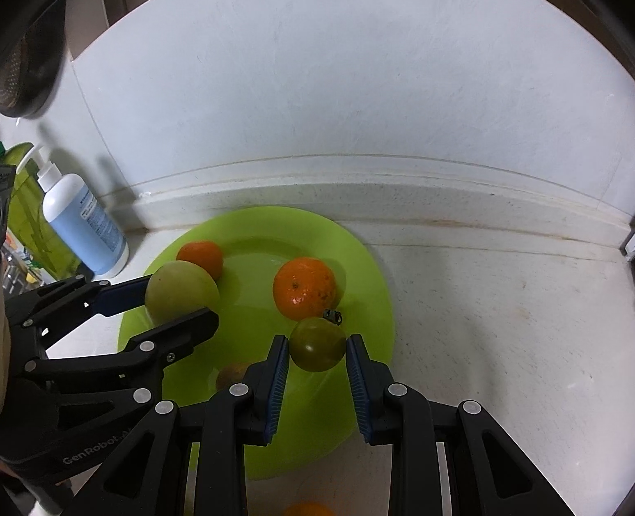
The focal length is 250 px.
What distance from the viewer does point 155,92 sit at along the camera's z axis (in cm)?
15.3

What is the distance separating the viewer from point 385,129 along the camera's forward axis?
180mm

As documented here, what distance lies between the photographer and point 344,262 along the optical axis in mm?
189

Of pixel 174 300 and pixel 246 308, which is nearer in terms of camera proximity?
pixel 174 300

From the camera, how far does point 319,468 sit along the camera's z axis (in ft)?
0.38

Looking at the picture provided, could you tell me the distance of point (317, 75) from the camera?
150 mm

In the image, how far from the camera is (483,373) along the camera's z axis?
0.14 metres

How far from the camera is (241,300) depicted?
0.630 feet

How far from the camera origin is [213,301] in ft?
0.46

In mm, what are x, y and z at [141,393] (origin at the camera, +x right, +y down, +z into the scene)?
(-59, 44, 61)

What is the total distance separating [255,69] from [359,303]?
188 mm

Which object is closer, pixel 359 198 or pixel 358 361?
pixel 358 361

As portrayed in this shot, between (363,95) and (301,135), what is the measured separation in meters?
0.06

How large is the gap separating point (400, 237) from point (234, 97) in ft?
0.62

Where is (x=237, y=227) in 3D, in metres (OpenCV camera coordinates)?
(-0.075, -0.029, 0.228)

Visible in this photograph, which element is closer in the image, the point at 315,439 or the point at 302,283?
the point at 315,439

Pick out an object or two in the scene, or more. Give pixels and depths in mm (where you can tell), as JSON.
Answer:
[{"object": "orange", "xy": [310, 514]}, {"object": "green dish soap bottle", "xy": [20, 213]}, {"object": "blue pump bottle", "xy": [84, 225]}, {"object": "small green tomato", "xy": [317, 343], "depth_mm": 110}, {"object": "small brown fruit", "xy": [230, 375], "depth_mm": 128}]

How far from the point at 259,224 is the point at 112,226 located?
184mm
